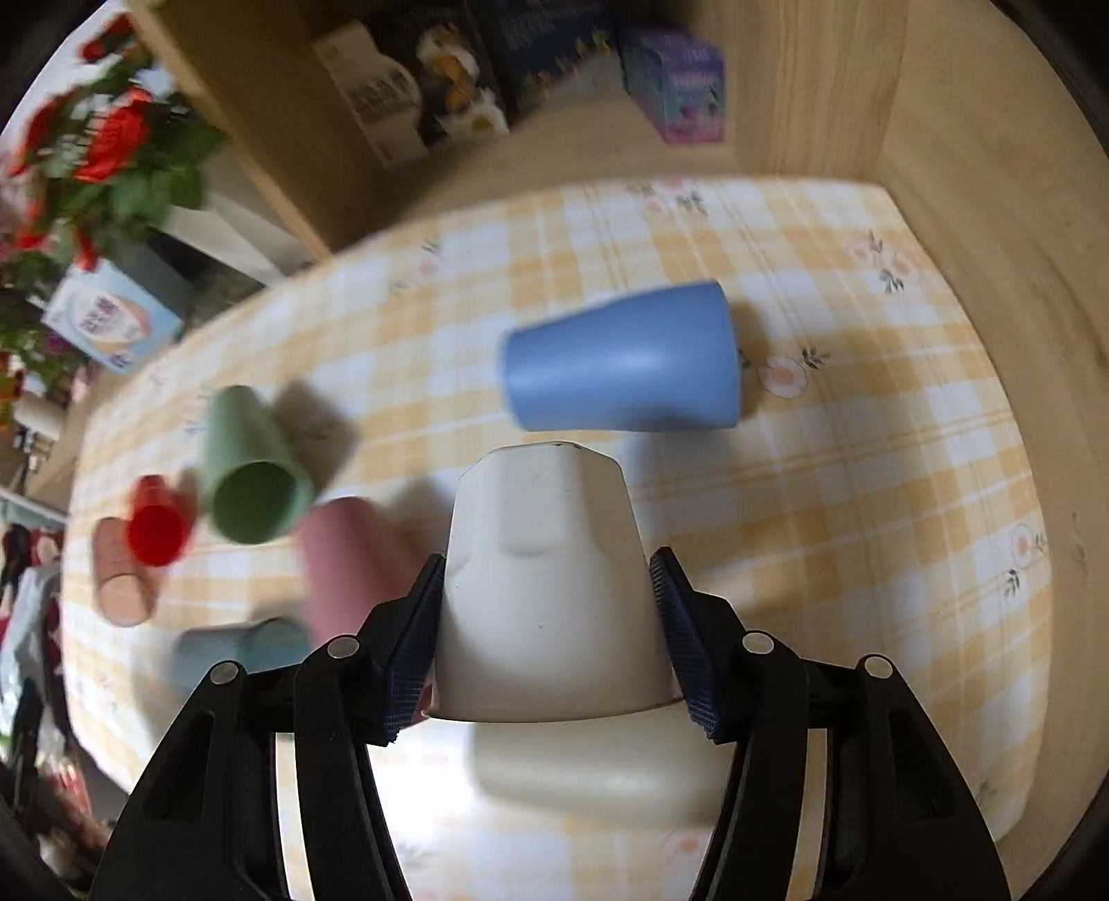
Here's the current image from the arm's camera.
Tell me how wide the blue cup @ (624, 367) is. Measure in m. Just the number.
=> 0.063
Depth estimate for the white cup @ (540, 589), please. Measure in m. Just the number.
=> 0.084
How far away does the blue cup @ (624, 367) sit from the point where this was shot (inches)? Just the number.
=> 7.0
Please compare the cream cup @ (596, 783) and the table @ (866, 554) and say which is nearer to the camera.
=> cream cup
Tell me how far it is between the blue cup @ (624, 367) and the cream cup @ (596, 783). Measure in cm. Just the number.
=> 16.5
